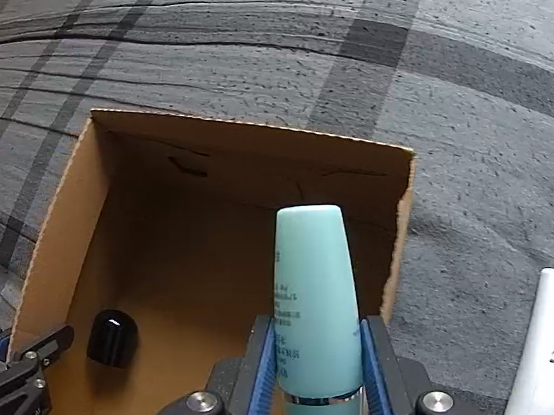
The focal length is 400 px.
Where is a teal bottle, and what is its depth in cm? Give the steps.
Pixel: (318, 326)
Edges: (275, 347), (360, 340)
Size in pixels = √((360 − 275)² + (347 − 340)²) = 85 px
True size ≈ 2.4 cm
Distance from the camera = focal length × true size ÷ size in pixels = 400 × 2.4 ÷ 85 = 11.3 cm
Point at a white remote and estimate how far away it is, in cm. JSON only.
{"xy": [549, 351], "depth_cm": 24.1}
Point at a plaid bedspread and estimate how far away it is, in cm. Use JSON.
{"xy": [392, 6], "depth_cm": 34.9}
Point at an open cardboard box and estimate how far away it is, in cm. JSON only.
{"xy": [225, 159], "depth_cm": 24.5}
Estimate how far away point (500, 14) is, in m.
0.338
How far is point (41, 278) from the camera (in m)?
0.204
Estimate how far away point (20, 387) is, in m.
0.156
